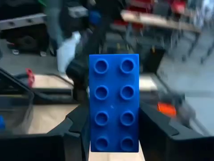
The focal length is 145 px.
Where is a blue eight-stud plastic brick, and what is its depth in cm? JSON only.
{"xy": [114, 102], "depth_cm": 8.5}
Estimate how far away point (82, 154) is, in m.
0.065
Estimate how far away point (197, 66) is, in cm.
327.6
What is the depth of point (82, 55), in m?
0.464
